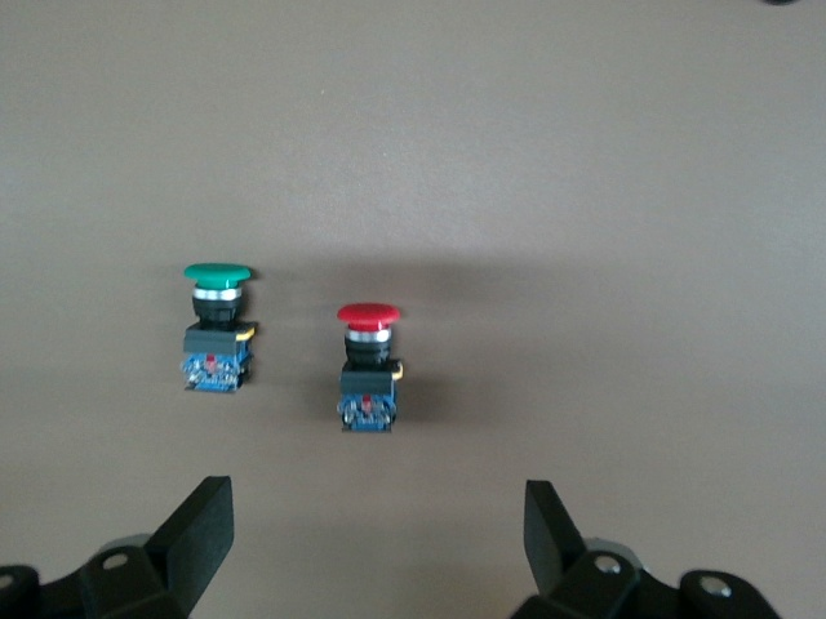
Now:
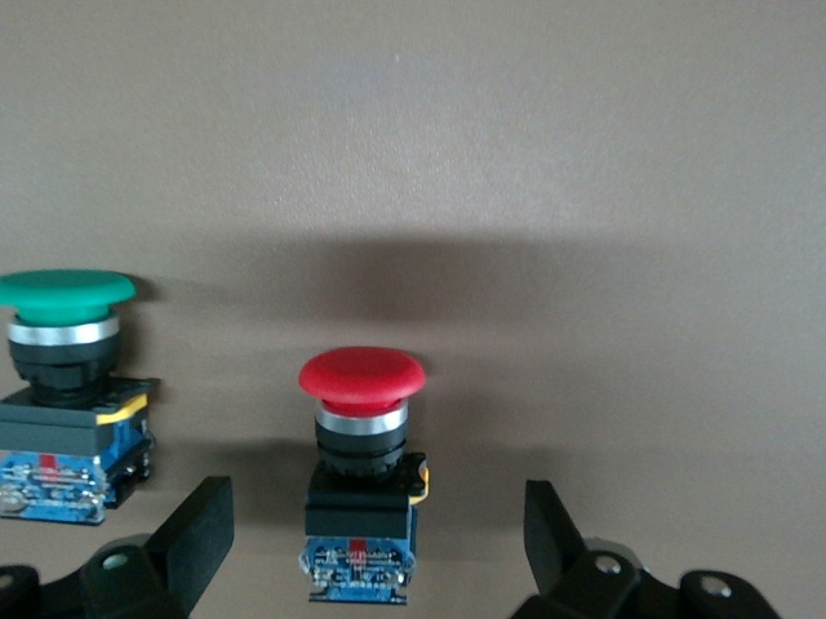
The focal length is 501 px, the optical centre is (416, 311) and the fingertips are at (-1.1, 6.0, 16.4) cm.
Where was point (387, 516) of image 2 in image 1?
[381, 384]
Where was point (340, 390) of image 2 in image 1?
[357, 318]
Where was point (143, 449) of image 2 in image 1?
[249, 360]
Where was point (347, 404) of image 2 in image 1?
[361, 325]
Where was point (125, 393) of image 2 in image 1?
[244, 327]
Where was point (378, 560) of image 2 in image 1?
[377, 407]
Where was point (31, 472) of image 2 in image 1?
[202, 364]
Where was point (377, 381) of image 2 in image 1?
[375, 314]
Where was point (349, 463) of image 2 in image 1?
[362, 356]
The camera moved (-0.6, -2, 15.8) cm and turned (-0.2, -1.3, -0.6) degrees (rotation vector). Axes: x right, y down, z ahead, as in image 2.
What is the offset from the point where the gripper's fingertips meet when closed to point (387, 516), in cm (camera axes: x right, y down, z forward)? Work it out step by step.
Match in image 1: (381, 384)
Lens distortion: small
Without the rotation = (381, 384) rotated by (0.2, 1.3, 0.6) degrees = (392, 382)
Disparity in y = 382 - 516 = -134 px
Pixels from centre = 382 - 311 = 71 px
Depth = (focal length * move down - pixels from centre * move ahead) / disparity = (501 * (-2) - 71 * 15.8) / (-134) = (-1002 - 1121.8) / (-134) = -2123.8 / (-134) = 15.8 cm
Right of the camera = (x - centre x) * depth / focal length = (387 - 416) * 15.8 / 501 = -0.9 cm
Down from the camera = (y - centre y) * depth / focal length = (516 - 311) * 15.8 / 501 = 6.5 cm
From the fingertips = (right, down, depth) - fingertips = (-0.9, 6.5, 15.8) - (-1.1, 6.0, 16.4) = (0.2, 0.5, -0.6) cm
If I closed now, would that point be between the fingertips? yes
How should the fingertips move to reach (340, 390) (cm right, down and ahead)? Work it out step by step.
Match in image 1: (357, 318)
Lens distortion: small
Without the rotation = (357, 318) rotated by (0.2, 1.3, 0.6) degrees = (368, 316)
Disparity in y = 316 - 390 = -74 px
Pixels from centre = 316 - 311 = 5 px
Depth = (focal length * move down - pixels from centre * move ahead) / disparity = (501 * (-2) - 5 * 15.8) / (-74) = (-1002 - 79) / (-74) = -1081 / (-74) = 14.6 cm
Right of the camera = (x - centre x) * depth / focal length = (340 - 416) * 14.6 / 501 = -2.2 cm
Down from the camera = (y - centre y) * depth / focal length = (390 - 311) * 14.6 / 501 = 2.3 cm
From the fingertips = (right, down, depth) - fingertips = (-2.2, 2.3, 14.6) - (-1.1, 6.0, 16.4) = (-1.1, -3.7, -1.8) cm
If I closed now, would that point be between the fingertips? no
